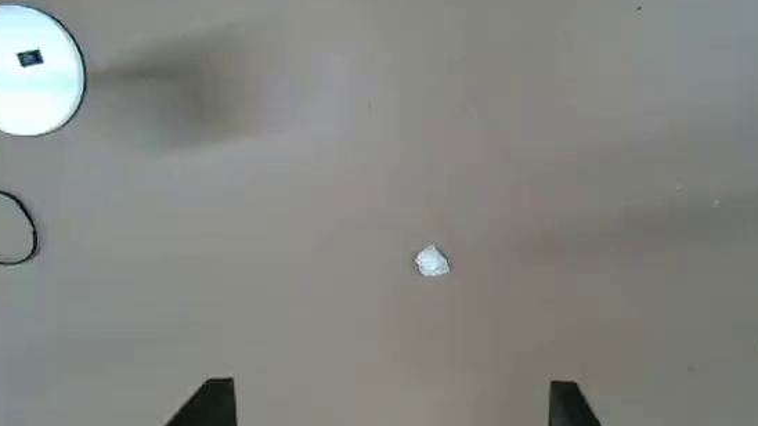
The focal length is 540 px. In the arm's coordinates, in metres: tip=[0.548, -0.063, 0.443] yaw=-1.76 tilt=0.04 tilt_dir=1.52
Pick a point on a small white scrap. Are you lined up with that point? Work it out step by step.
Small white scrap: at (432, 263)
Where the gripper would land: (440, 208)
Gap right in the image ≈ -0.009 m
Gap up in the image ≈ -0.063 m
Image right, in the arm's axes = (cos(yaw), sin(yaw)) = (cos(-1.76), sin(-1.76)) = (-0.188, -0.982)
Image up, in the arm's axes = (-sin(yaw), cos(yaw)) = (0.982, -0.188)
Move = gap right × image right + gap up × image up = -0.009 × (-0.188, -0.982) + (-0.063) × (0.982, -0.188) = (-0.060, 0.021) m
Goal = tip + move = (0.548, -0.063) + (-0.060, 0.021) = (0.488, -0.042) m
Distance to move = √((-0.060)² + 0.021²) = 0.064 m
Lined up (within 0.02 m)? 0.064 ≥ 0.02, so no
